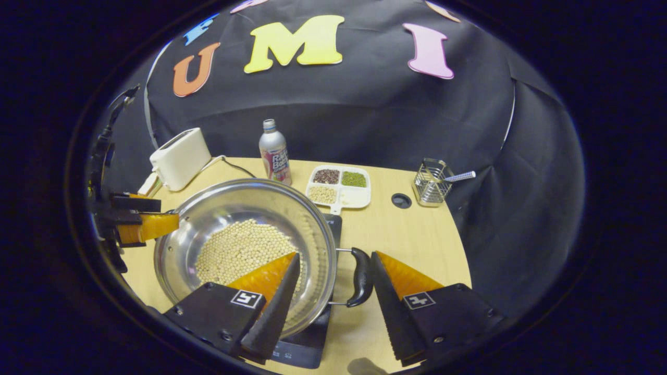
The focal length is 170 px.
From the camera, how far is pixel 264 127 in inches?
12.72

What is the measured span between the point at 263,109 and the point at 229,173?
289mm

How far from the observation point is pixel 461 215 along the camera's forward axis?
2.484 feet

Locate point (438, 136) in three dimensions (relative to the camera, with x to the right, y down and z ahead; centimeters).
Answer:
(37.9, -23.1, 50.0)

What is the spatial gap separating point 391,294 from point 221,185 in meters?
0.289

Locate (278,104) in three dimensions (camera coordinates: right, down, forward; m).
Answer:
(-0.199, -0.345, 0.492)

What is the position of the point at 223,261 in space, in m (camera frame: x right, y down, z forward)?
(-0.180, 0.128, 0.203)

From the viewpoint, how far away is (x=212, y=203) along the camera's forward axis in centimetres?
23.4

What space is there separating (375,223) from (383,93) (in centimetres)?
44.7

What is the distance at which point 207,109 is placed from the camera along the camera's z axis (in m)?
0.480

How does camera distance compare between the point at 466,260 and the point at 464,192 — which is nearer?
the point at 466,260

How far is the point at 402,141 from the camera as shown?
0.550 metres

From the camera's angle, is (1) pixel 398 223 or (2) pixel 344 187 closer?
(1) pixel 398 223

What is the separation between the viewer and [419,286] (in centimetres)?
8.0

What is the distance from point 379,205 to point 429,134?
0.379 m

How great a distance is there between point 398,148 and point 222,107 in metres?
0.730

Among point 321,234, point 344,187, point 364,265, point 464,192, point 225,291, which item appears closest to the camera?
point 225,291

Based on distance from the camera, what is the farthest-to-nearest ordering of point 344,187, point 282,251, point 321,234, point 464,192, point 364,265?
point 464,192 > point 344,187 > point 282,251 > point 321,234 > point 364,265

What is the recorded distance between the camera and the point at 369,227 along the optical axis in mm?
335

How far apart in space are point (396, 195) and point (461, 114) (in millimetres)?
443

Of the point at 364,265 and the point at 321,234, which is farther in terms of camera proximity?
the point at 321,234

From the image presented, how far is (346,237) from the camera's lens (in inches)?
12.45

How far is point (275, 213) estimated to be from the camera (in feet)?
0.850
